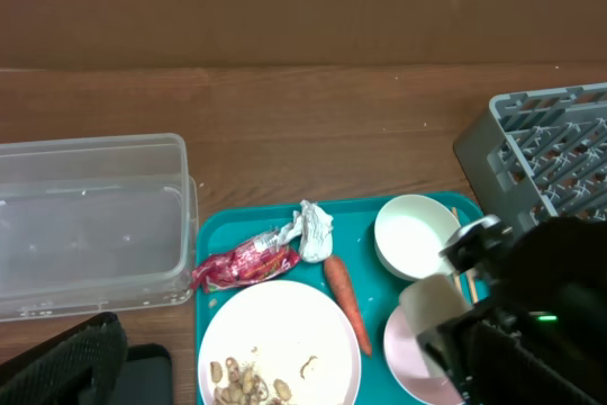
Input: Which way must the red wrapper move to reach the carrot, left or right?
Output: right
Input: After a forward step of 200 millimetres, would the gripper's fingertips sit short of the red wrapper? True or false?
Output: true
